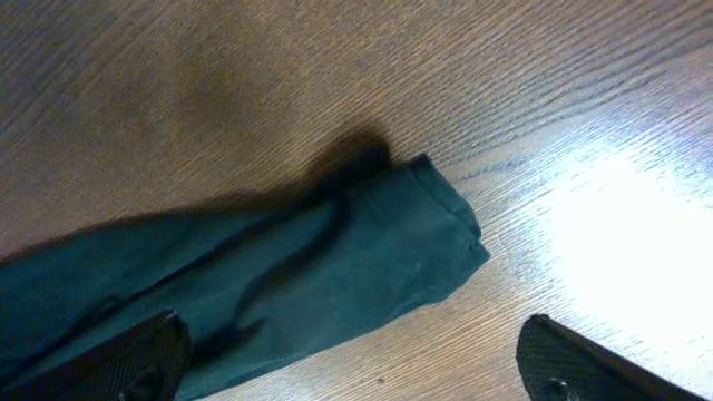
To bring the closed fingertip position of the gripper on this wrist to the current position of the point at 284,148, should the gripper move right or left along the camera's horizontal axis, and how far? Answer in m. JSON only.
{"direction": "left", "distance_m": 0.038}

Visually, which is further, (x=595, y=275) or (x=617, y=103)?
(x=595, y=275)

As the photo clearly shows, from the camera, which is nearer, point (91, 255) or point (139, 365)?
point (139, 365)

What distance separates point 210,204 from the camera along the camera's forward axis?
0.697ft

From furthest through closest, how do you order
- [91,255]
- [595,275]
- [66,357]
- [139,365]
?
[66,357] → [91,255] → [595,275] → [139,365]

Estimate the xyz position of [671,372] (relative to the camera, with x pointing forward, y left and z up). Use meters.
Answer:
(0.220, -0.195, -0.106)

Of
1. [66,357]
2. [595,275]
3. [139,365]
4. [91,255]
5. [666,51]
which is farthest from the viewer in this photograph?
[66,357]

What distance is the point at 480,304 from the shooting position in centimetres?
21.7

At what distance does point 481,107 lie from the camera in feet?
0.614

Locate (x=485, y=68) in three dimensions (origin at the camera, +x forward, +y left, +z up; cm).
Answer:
(18.2, -6.7, 6.6)

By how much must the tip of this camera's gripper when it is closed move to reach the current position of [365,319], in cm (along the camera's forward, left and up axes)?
(13.0, -0.8, -4.0)

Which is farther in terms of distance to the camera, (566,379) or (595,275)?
(595,275)

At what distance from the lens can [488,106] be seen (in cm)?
18.7

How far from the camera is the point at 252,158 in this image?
0.203m

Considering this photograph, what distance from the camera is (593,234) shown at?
201 millimetres

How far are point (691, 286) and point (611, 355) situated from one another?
0.657 feet

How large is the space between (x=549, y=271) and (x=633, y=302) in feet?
0.176

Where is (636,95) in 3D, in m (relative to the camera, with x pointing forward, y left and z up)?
(0.180, -0.143, 0.052)

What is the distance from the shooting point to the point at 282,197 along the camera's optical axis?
0.208 meters

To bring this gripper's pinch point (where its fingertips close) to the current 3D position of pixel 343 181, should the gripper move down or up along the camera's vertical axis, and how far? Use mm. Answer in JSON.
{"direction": "up", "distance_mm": 45}

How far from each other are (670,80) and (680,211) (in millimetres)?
70

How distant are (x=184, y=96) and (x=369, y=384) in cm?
21.1

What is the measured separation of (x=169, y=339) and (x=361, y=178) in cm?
13.2

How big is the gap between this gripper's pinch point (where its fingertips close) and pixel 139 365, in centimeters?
4.9

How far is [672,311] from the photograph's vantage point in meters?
0.209

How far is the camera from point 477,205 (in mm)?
201

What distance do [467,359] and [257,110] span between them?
19.7 cm
